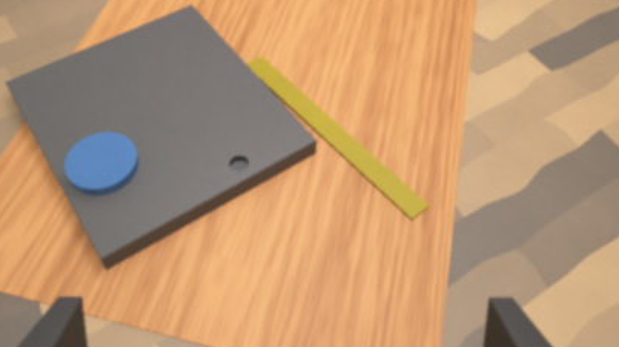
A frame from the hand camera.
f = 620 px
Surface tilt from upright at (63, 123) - 90°
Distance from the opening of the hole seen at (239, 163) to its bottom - 0.2 in
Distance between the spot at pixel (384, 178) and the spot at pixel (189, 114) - 5.4 in
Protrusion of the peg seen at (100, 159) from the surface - 0.3 in
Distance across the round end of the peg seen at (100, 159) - 1.7 in
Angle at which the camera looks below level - 54°
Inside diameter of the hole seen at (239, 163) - 0.5 in
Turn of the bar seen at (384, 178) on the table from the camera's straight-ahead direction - 41°
